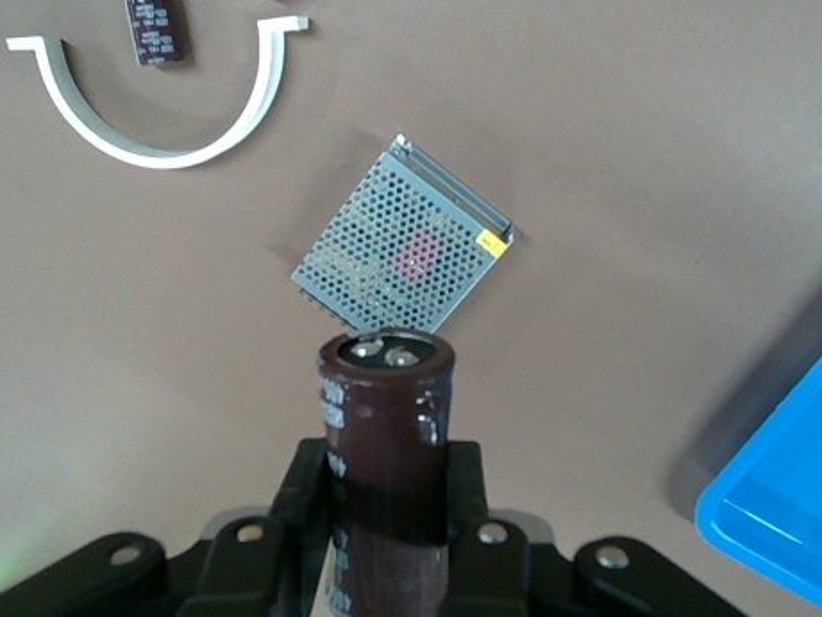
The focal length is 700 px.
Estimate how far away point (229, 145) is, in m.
0.456
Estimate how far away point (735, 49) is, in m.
0.426
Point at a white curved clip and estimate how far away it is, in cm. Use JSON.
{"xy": [61, 86], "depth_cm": 45.8}
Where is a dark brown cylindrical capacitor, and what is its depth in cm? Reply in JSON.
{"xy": [386, 381], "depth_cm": 13.7}
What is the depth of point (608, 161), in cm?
45.5
